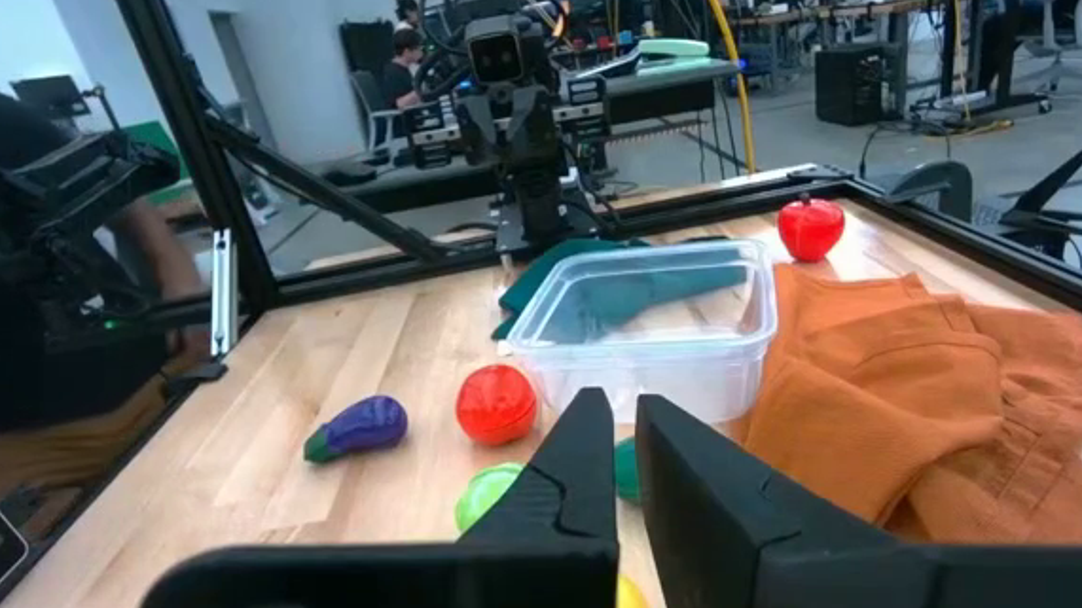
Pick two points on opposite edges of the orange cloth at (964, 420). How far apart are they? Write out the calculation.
Real size ≈ 16.1 cm
Edges: (764, 370), (1078, 449)
Apparent size = √((1078 - 764)² + (449 - 370)²) = 324 px
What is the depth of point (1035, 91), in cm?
410.0
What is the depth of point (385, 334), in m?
0.625
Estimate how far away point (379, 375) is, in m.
0.545
